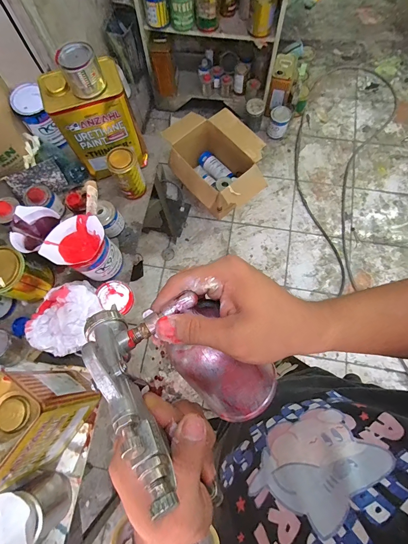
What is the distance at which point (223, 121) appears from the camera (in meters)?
1.424

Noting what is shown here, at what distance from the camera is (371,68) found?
1.849 m

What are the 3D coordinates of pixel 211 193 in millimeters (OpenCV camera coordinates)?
(35, -362, 1364)

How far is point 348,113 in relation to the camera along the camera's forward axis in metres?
1.802

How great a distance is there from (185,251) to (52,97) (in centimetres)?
98.2

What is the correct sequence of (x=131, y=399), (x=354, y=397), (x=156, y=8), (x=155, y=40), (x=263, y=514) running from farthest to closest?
(x=155, y=40), (x=156, y=8), (x=354, y=397), (x=263, y=514), (x=131, y=399)

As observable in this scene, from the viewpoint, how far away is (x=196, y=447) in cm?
18.8

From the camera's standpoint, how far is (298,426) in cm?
31.4

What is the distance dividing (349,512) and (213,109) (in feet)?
6.196

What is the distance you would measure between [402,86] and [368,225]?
0.990 meters

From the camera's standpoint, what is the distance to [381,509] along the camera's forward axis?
20.8cm

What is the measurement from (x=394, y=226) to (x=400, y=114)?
736mm

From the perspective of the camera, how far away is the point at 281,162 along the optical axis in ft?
5.527

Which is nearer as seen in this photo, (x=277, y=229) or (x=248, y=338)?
(x=248, y=338)

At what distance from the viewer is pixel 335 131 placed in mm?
1753

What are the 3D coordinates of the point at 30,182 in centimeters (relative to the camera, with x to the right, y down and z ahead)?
(-47.0, -24.1, 80.2)

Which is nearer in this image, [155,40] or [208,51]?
[155,40]

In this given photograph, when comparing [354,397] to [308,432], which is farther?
[354,397]

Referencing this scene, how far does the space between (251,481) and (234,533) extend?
44 mm

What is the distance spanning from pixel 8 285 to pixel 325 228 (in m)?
1.419

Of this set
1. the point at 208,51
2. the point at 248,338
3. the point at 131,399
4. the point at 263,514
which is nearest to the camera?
the point at 131,399

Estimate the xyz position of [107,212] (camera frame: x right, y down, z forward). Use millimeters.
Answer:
(-238, -146, 731)

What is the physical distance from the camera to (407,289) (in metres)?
0.269
